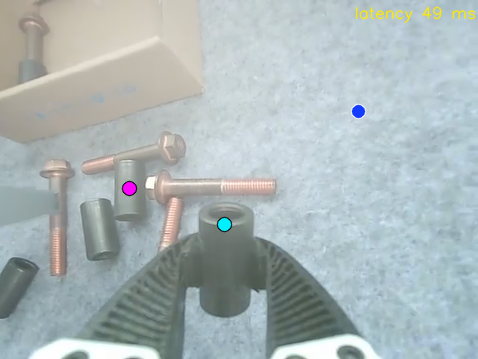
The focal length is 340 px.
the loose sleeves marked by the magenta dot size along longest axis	1.5 inches
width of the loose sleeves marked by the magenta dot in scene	0.7 inches
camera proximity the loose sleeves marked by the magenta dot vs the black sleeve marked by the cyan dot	the black sleeve
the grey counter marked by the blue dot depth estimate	7.3 inches
